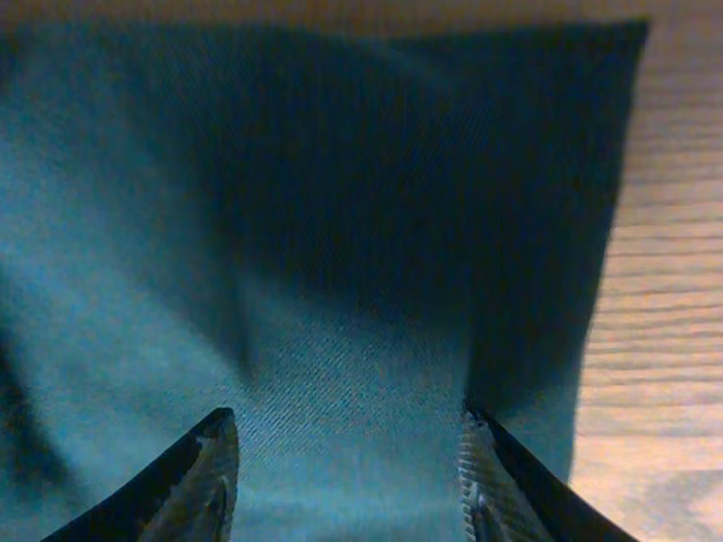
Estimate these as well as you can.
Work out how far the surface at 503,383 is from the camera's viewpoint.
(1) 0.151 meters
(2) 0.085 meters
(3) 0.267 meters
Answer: 1
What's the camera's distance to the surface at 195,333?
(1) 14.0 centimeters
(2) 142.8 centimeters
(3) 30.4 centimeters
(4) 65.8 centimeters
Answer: 1
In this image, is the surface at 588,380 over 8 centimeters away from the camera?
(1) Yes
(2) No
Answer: 1
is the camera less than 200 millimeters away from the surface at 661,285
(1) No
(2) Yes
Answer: 2
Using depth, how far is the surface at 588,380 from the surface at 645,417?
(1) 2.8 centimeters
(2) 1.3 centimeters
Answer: 1
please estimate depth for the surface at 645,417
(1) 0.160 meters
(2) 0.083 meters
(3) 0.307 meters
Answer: 1
